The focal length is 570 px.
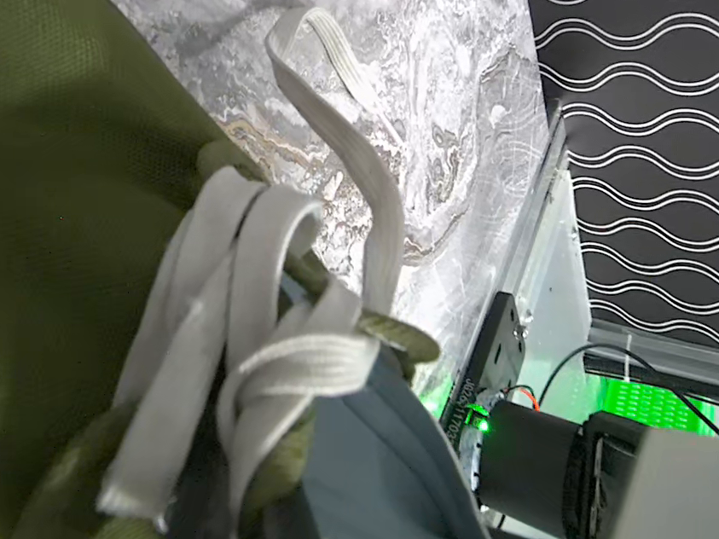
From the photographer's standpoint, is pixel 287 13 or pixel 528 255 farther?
pixel 528 255

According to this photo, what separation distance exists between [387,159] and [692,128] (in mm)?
357

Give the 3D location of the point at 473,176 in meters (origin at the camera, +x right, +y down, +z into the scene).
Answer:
(0.070, -0.059, 0.388)

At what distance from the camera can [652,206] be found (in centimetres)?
60.3

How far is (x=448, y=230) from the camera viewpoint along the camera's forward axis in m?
0.36

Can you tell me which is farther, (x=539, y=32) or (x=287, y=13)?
(x=539, y=32)

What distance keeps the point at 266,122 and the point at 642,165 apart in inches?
18.41

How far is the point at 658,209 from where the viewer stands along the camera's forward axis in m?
0.60

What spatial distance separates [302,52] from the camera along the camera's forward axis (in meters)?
0.22

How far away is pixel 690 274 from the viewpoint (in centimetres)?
64.1

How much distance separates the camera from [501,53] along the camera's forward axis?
0.41m

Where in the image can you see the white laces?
[241, 290]

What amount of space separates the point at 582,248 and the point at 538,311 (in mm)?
165

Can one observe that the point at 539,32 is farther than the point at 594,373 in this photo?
No

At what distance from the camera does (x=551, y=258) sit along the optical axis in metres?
0.56

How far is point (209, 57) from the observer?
17.7 centimetres

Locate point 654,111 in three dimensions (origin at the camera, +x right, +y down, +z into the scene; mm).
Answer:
(245, -131, 530)

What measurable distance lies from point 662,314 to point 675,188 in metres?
0.17
